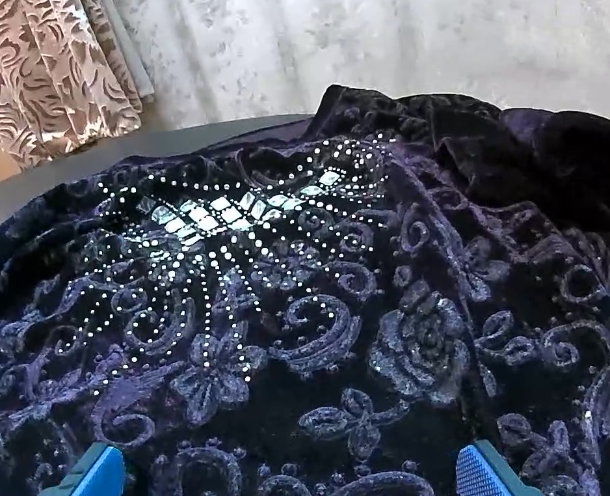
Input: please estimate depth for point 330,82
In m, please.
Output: 0.565 m
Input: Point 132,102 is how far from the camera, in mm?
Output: 617 mm
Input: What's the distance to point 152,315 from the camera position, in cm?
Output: 17.2 cm
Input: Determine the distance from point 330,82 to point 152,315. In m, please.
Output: 0.496 m
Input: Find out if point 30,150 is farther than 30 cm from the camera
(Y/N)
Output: Y
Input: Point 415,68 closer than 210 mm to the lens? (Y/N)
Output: N
